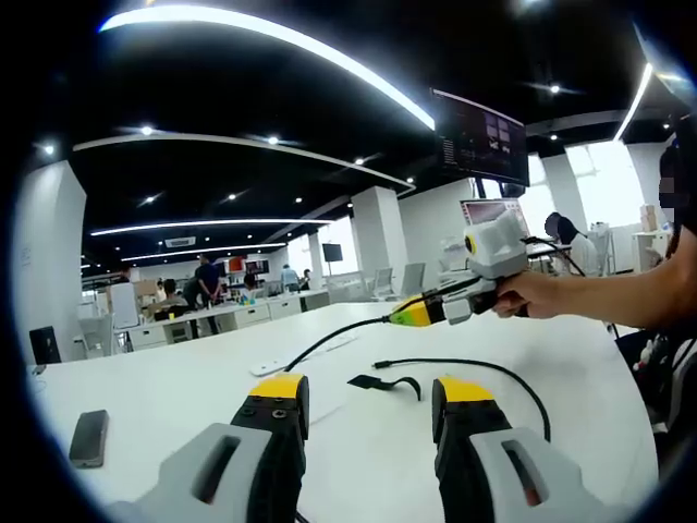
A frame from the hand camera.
How far is the surface at (351, 135) from where the picture was taken? Write numbers in words.
Answer:
three hundred centimetres
Tell me the distance from the camera to the surface at (370, 161). Write numbers in words.
Answer:
three hundred eighty-four centimetres
what is distance of the surface at (239, 234) to the camera
Write numbers in words.
Answer:
five hundred eighty centimetres
What distance is the surface at (502, 195) from the camera at? Write numbers in words.
Answer:
one hundred fifty centimetres
depth from camera for the surface at (501, 335)
Write numbers in words.
Answer:
thirty-nine centimetres
